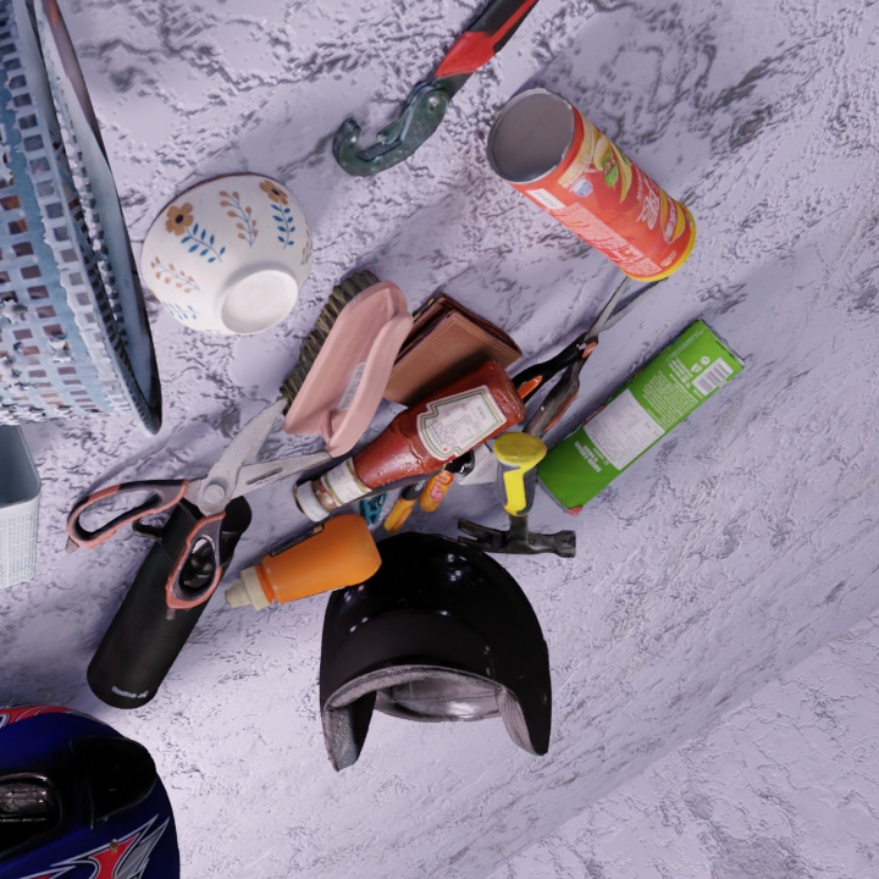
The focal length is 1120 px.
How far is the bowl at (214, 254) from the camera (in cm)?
72.5
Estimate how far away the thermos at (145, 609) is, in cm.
97.2
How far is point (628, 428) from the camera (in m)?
1.11
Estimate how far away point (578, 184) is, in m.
0.80
